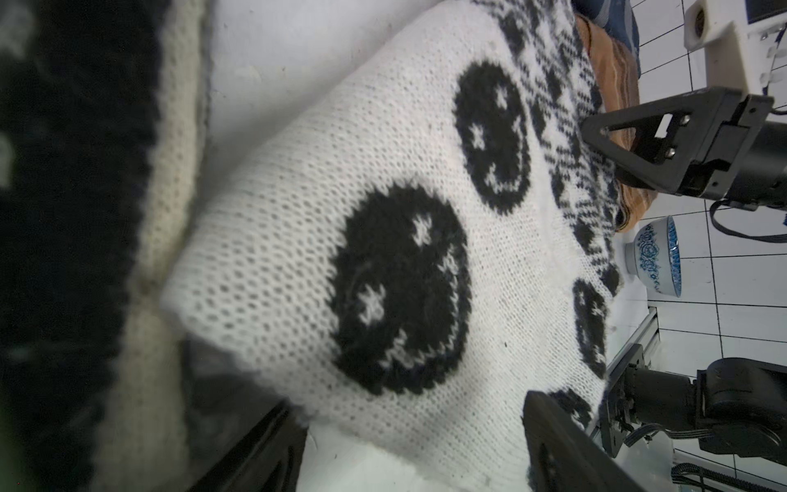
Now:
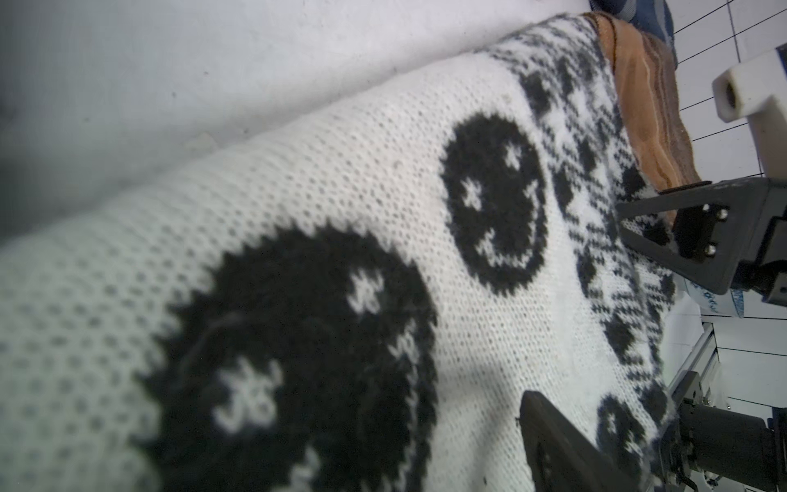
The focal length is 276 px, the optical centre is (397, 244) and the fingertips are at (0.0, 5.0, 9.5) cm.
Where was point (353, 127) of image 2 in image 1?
[386, 94]
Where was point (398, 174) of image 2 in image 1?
[427, 131]
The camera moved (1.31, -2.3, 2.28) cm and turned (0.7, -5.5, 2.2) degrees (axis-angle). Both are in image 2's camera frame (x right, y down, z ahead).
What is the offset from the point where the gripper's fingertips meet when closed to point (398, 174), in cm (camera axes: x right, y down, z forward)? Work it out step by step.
In image 1: (427, 131)
Lens distortion: small, but non-square pixels can throw off triangulation
Depth ≈ 8.7 cm
Right of the camera = (x − centre x) × depth ÷ focal length = (398 − 397) × 8.7 ÷ 276 = 0.0 cm
Down from the camera = (y − centre y) × depth ÷ focal length = (174 − 244) × 8.7 ÷ 276 = -2.2 cm
From the fingertips = (right, down, depth) − fingertips = (0.0, -2.2, 8.7) − (0.0, 5.0, 9.5) = (0.0, -7.2, -0.8) cm
If I closed now, would that point be between the fingertips? no
